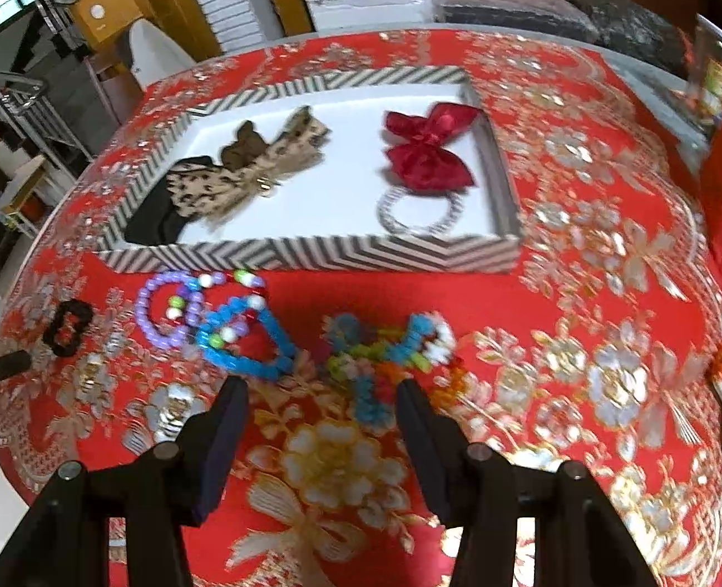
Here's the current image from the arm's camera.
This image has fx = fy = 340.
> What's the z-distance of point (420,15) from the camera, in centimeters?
Point (420,15) sits about 50.7 cm away.
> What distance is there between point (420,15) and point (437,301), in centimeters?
Looks like 64.0 cm.
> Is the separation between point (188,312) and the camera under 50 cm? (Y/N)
Y.
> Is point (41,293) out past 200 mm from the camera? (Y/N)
Y.
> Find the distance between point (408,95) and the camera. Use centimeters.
About 31.4 cm from the camera.
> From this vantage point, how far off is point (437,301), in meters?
0.201 m.
